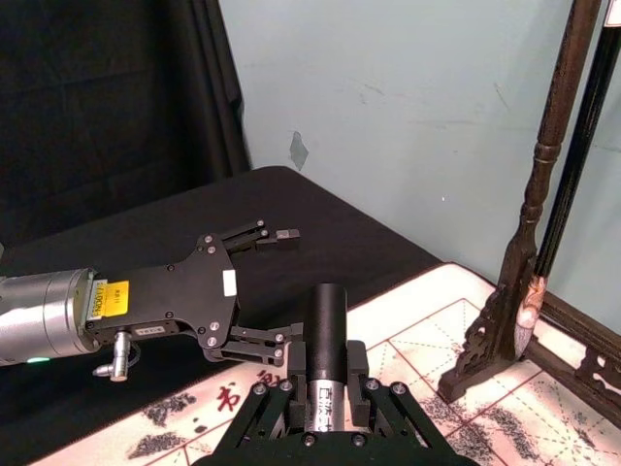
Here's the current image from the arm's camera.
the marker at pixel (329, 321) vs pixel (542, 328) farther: pixel (542, 328)
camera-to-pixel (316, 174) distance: 26.3 inches
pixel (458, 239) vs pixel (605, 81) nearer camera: pixel (605, 81)
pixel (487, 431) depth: 11.2 inches
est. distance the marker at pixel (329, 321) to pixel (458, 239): 12.6 inches
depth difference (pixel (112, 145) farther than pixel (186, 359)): 16.4 inches
